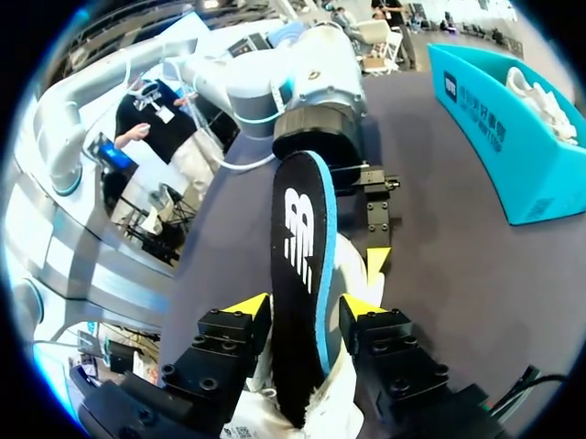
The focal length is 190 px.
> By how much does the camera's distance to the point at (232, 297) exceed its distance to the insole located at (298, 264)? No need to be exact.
around 6 inches
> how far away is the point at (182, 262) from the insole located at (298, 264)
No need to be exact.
around 16 inches
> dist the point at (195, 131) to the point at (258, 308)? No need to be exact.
around 55 inches
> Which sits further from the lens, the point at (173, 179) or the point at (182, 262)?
the point at (173, 179)
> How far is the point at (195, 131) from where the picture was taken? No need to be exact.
around 42 inches
